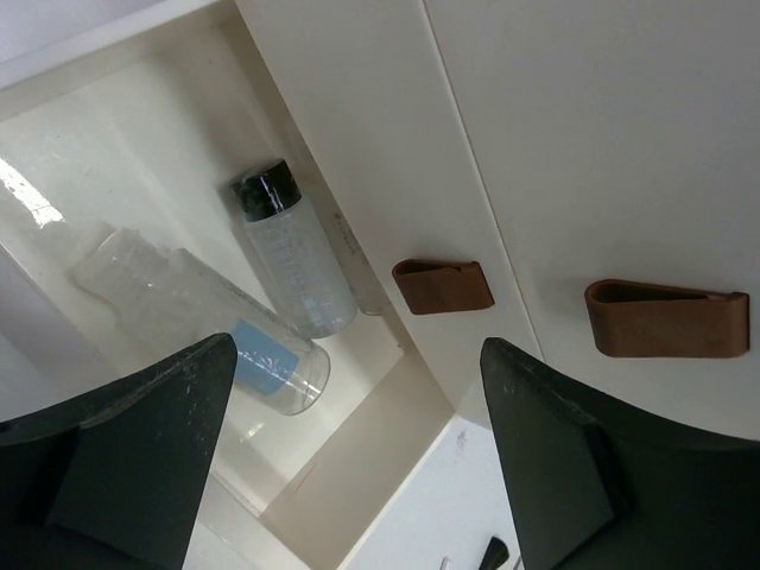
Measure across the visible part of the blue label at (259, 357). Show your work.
Actual span ~ 2.5 cm
Endpoints: (243, 383), (271, 339)
Span in the image = sqrt((271 - 243)**2 + (383 - 339)**2) = 52 px
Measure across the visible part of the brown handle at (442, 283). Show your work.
Actual span ~ 3.5 cm
Endpoints: (399, 288), (486, 280)
Span in the image = sqrt((486 - 399)**2 + (288 - 280)**2) = 87 px
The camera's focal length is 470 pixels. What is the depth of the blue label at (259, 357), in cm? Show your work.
Distance from the camera = focal length * actual span / span in the image = 470 * 2.5 / 52 = 22.6 cm
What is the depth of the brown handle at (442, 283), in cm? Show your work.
Distance from the camera = focal length * actual span / span in the image = 470 * 3.5 / 87 = 18.9 cm
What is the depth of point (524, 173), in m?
0.128
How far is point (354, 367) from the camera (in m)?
0.315
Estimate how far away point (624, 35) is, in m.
0.092
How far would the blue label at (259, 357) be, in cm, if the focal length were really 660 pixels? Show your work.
Distance from the camera = focal length * actual span / span in the image = 660 * 2.5 / 52 = 31.7 cm
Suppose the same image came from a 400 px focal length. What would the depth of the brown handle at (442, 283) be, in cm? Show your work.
Distance from the camera = focal length * actual span / span in the image = 400 * 3.5 / 87 = 16.1 cm
